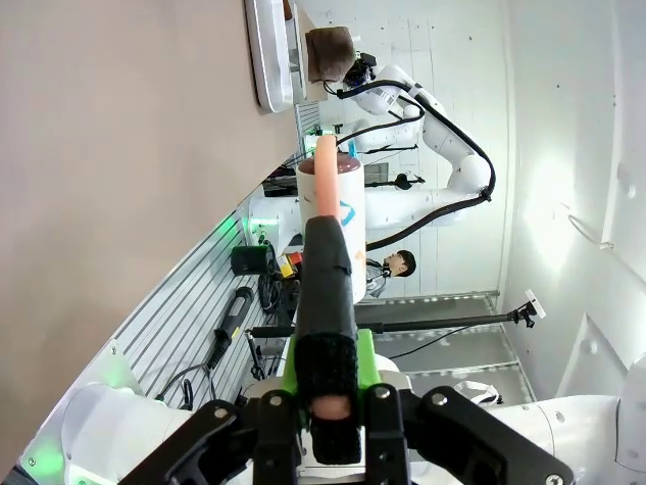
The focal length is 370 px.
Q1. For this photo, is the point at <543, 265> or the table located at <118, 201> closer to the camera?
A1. The table located at <118, 201>.

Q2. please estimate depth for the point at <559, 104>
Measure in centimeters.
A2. About 253.3 cm.

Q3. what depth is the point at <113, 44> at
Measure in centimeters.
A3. About 28.5 cm.

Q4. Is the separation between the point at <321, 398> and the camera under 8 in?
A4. Yes.

